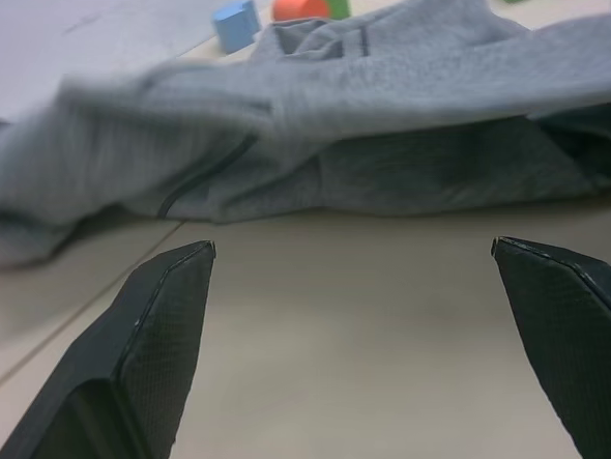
Question: How far is point 311,50 beyond point 190,207 as seen from the camera?
Answer: Approximately 9.2 cm

Question: Looking at this photo, is point 337,178 or point 162,273 farther from where the picture was taken?
Answer: Point 337,178

Question: Find the depth of point 371,50.
Answer: Approximately 33.6 cm

Question: Could you figure out which of point 145,313 and point 200,307 is farther away?
Answer: Point 200,307

